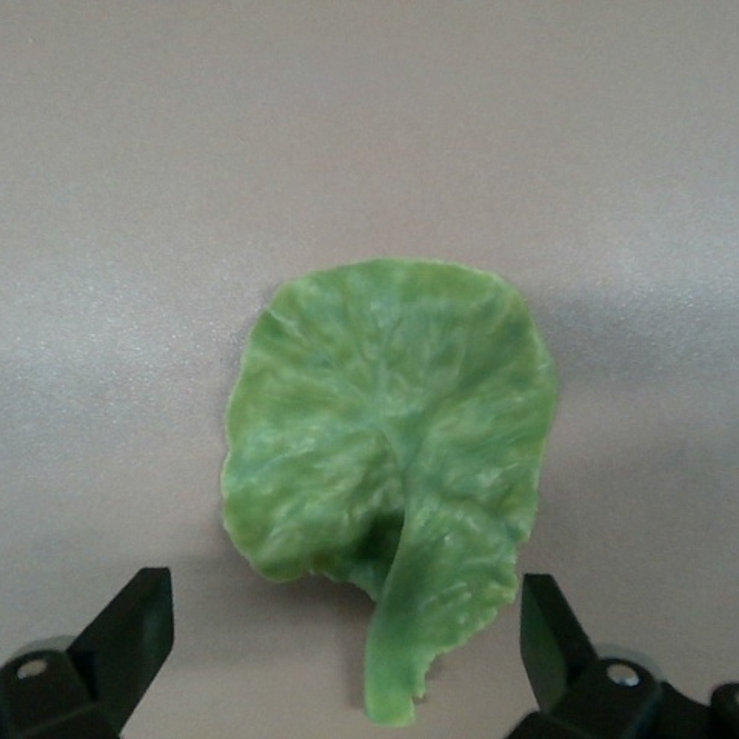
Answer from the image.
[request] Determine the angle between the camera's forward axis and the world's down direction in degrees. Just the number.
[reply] 3
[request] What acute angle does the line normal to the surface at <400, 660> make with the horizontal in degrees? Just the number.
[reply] 84
